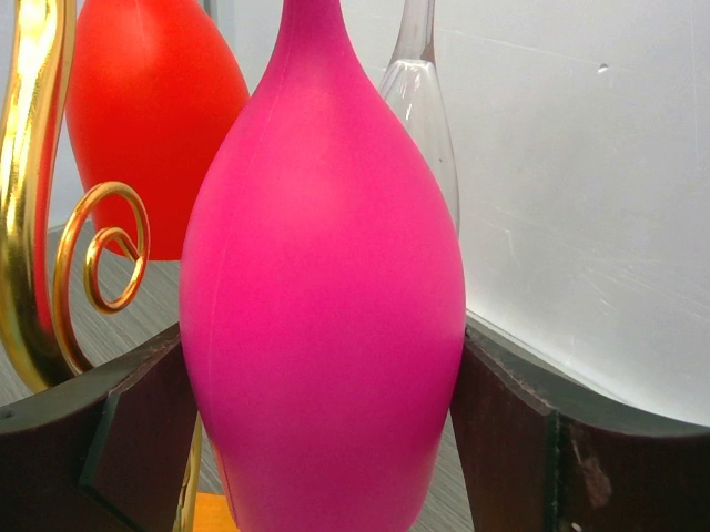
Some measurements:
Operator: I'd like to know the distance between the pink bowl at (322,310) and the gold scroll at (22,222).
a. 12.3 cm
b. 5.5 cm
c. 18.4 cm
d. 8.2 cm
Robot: b
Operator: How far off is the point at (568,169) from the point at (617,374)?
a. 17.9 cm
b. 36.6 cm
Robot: a
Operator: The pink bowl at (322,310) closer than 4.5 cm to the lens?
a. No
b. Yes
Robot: a
